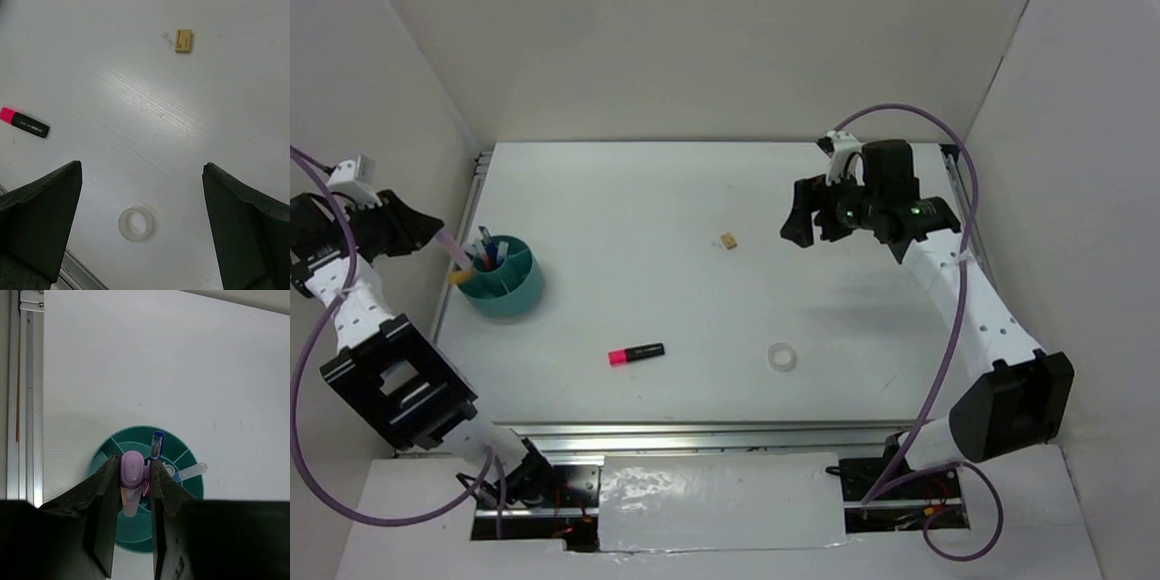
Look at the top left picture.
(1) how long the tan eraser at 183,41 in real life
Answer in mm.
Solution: Roughly 35 mm at its longest.
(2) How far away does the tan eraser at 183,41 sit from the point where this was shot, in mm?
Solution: It's about 378 mm away.
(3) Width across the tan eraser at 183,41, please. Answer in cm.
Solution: About 2.4 cm across.
